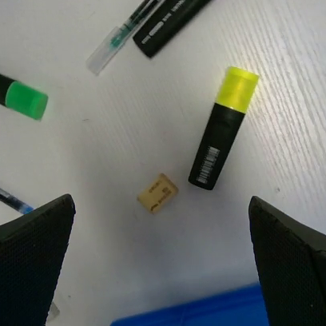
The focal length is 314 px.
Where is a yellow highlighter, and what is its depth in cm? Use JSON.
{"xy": [222, 129], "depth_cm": 26.1}
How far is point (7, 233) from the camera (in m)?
0.096
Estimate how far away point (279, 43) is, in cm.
25.6
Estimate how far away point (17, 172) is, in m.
0.319
